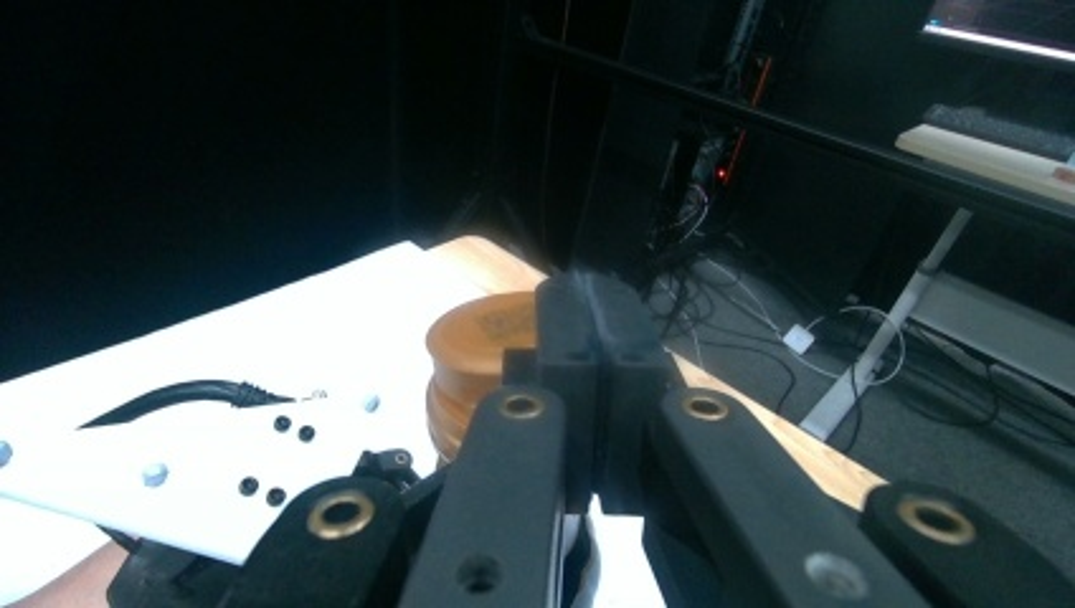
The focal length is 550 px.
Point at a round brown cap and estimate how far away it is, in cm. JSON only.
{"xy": [482, 353], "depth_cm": 11.1}
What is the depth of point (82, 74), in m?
0.776
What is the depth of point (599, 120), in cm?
131.7
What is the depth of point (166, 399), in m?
0.167
